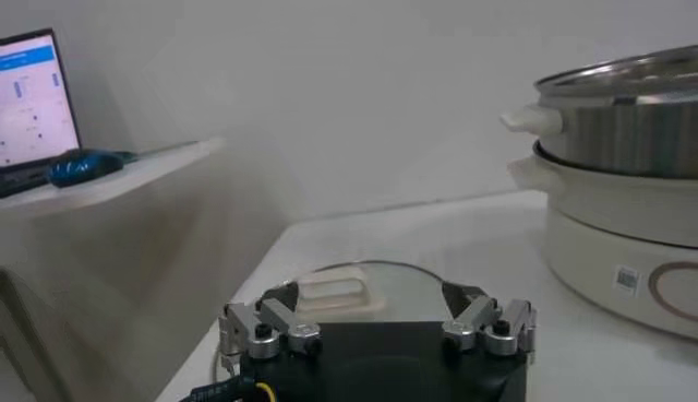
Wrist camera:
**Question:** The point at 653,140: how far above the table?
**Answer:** 18 centimetres

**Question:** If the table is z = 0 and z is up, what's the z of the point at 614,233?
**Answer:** 9 centimetres

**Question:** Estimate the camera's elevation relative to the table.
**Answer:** 26 centimetres

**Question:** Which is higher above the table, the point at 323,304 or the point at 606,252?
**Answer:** the point at 606,252

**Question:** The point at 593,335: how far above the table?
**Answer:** 0 centimetres

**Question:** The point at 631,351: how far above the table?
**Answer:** 0 centimetres

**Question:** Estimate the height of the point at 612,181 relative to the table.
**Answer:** 14 centimetres

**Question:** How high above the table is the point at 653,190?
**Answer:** 14 centimetres

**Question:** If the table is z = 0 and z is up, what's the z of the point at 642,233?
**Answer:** 10 centimetres

